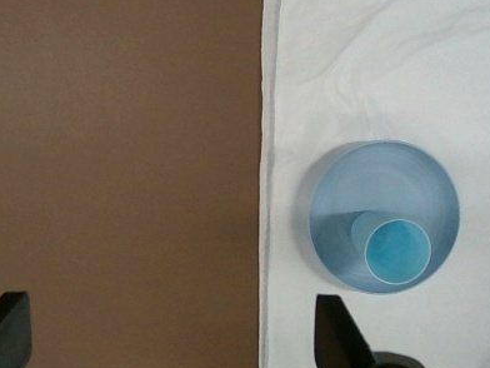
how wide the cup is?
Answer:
0.099 m
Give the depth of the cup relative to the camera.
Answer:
0.589 m
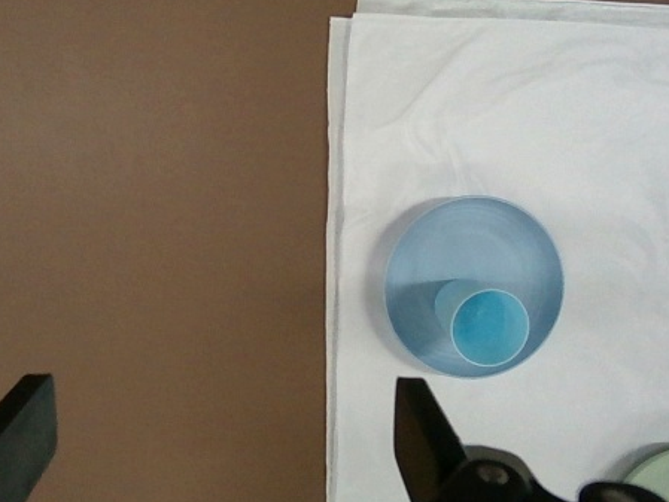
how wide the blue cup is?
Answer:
0.094 m
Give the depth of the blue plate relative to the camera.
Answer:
0.633 m
